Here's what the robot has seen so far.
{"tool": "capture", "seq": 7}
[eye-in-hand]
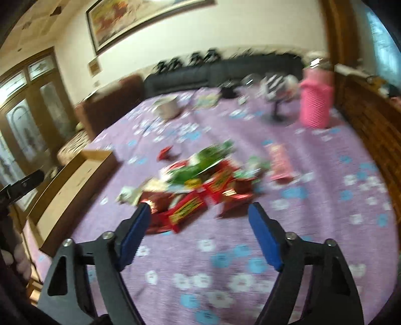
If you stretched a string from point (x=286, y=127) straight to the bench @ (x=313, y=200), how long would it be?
About 20.5 cm.
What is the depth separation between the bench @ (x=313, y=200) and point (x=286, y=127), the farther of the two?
Estimated 14.5 cm.
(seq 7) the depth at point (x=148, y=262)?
Its depth is about 15.9 cm.
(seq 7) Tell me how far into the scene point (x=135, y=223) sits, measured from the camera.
About 7.9 cm from the camera.
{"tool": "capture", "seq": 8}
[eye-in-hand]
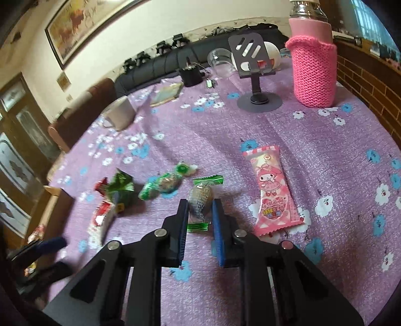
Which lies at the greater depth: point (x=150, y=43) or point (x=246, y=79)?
It's point (x=150, y=43).
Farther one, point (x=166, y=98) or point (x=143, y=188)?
That would be point (x=166, y=98).
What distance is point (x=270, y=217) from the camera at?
Depth: 10.7 cm.
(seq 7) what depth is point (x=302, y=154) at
Approximately 23.5 cm.
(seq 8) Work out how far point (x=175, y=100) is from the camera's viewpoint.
Depth: 35.7 cm.
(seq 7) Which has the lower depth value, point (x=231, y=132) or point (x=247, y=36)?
That's point (x=231, y=132).
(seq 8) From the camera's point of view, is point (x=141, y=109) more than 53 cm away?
No.
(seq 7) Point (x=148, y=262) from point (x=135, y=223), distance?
They're about 12.4 cm apart.
